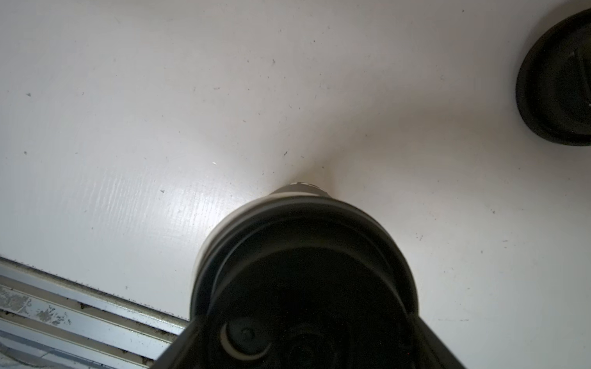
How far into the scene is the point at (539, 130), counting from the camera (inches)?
7.5 inches
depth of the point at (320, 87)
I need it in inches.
8.0 inches
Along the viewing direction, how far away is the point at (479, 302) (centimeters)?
22.3 centimeters
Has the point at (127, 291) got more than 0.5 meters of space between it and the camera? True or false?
false
